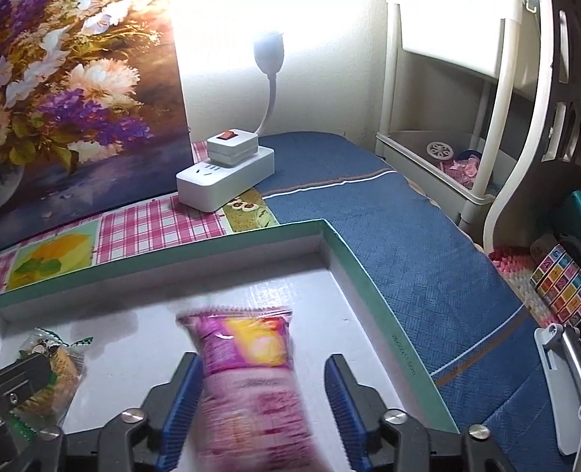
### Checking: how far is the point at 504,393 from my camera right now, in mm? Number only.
143

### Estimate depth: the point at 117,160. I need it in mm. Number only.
275

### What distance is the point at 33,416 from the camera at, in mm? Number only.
101

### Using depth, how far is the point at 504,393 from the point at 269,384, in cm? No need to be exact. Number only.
17

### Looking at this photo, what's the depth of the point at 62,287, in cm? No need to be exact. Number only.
17

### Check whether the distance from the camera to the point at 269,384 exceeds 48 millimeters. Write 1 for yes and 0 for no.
1

